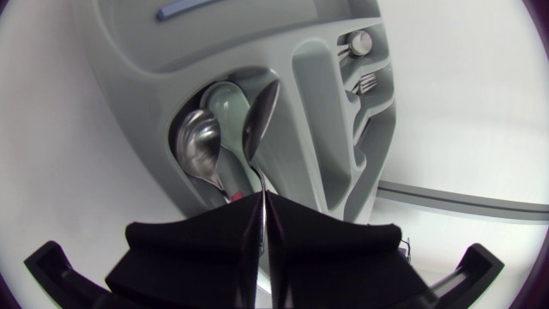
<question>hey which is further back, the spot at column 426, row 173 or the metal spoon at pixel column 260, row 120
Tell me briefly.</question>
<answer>The spot at column 426, row 173 lies farther out.</answer>
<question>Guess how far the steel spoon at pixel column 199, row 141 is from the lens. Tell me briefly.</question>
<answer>82 mm, roughly.</answer>
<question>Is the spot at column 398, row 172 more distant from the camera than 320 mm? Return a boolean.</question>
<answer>true</answer>
